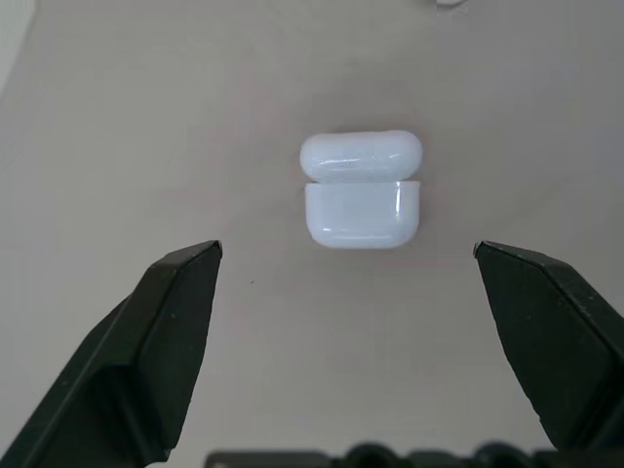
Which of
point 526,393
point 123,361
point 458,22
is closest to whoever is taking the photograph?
point 123,361

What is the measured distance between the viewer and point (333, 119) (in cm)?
16.5

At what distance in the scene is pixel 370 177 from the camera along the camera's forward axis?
14.7 centimetres

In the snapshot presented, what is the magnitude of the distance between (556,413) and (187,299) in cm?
7.3

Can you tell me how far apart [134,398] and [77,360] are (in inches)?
0.42

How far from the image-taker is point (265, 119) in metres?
0.170

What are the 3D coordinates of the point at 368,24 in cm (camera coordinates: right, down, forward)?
(2.3, -8.8, 15.8)

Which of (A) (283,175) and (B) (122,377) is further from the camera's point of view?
(A) (283,175)

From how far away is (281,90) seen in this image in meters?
0.167

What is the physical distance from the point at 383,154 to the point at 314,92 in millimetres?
47

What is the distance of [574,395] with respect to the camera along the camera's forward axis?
0.066m

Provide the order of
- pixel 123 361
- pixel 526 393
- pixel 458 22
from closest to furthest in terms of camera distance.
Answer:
pixel 123 361 < pixel 526 393 < pixel 458 22

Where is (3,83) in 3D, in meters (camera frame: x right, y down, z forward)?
(-0.161, -0.080, 0.197)

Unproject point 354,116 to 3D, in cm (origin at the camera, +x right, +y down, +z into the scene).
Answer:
(1.8, -5.1, 16.4)

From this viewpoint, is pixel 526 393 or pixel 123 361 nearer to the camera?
pixel 123 361

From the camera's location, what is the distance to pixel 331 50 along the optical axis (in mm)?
162

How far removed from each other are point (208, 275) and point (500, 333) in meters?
0.070

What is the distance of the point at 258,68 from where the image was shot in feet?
0.548

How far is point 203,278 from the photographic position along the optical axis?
0.282 ft

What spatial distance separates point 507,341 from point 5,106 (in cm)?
25.0

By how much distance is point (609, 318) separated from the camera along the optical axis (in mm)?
66
